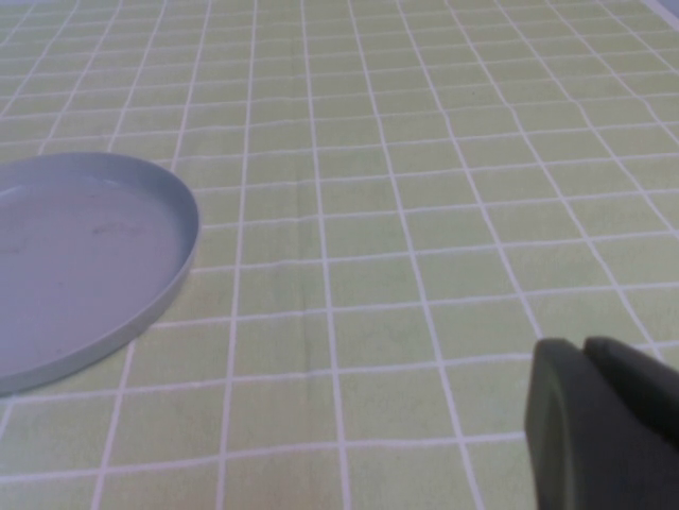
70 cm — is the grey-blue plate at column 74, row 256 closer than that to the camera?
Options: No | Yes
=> Yes
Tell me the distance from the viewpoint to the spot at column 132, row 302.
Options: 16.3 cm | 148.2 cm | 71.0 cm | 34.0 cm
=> 34.0 cm
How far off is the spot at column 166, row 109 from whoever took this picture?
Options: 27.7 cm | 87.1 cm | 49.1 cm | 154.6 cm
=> 49.1 cm
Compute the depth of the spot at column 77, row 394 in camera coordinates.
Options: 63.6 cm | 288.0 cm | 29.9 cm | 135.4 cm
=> 29.9 cm
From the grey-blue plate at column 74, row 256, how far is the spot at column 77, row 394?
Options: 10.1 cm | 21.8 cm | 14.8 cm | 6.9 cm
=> 10.1 cm
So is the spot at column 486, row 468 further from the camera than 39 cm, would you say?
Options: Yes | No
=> No
